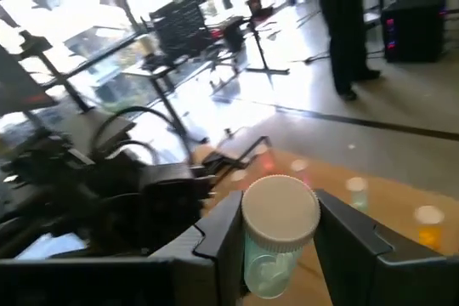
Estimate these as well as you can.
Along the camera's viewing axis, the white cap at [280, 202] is 9.1 cm out.
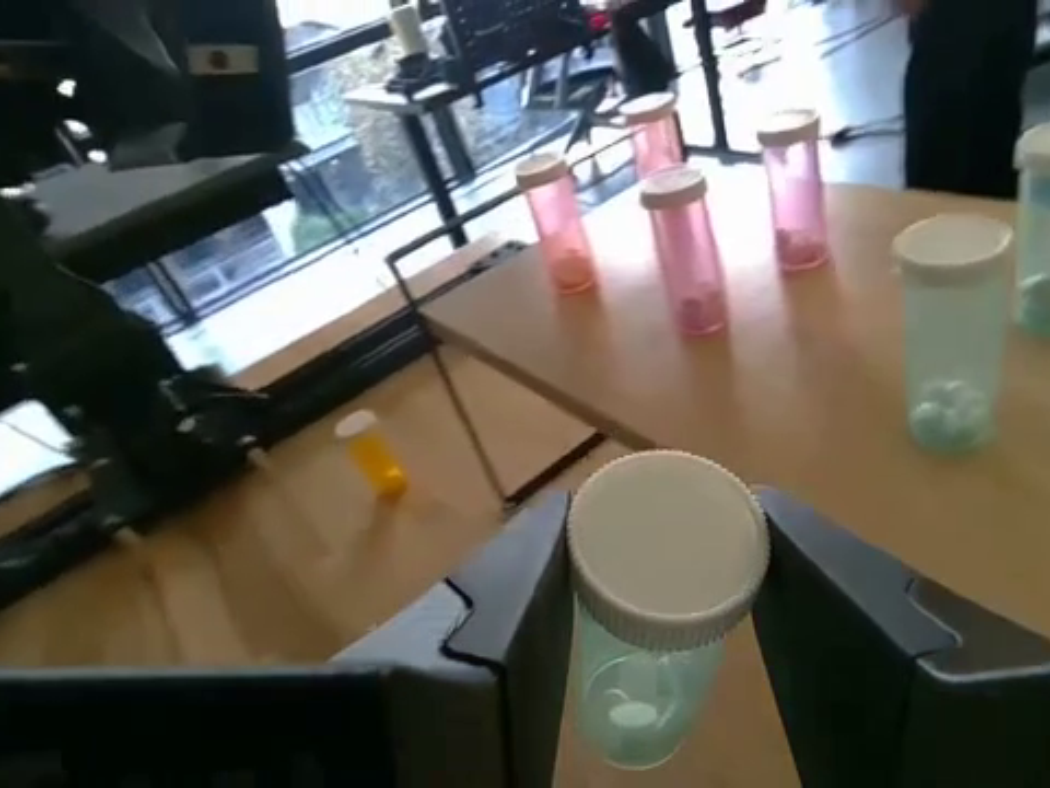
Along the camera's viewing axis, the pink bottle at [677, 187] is 25.5 cm out.
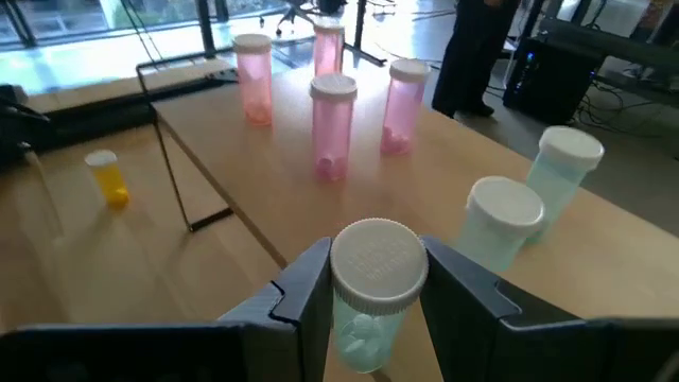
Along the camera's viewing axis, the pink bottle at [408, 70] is 21.3 cm out.
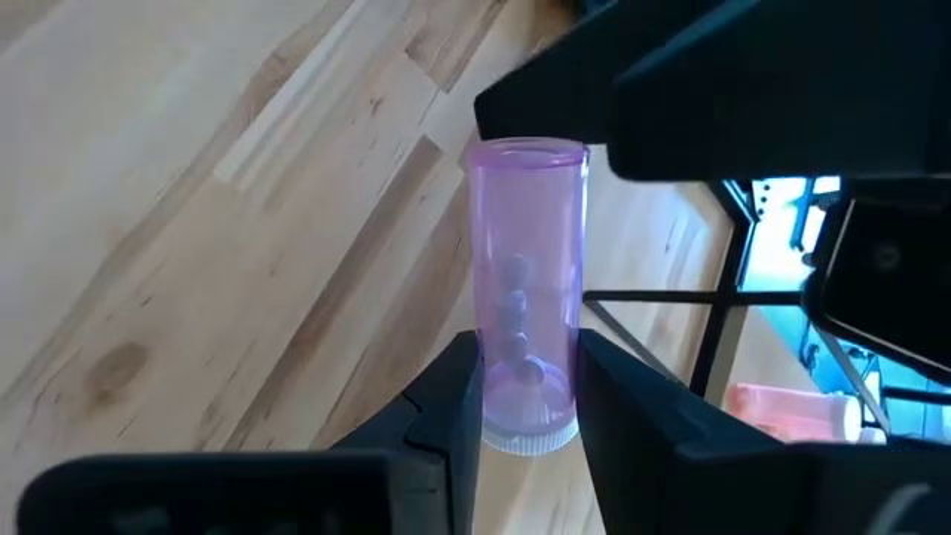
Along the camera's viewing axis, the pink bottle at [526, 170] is 9.6 cm out.
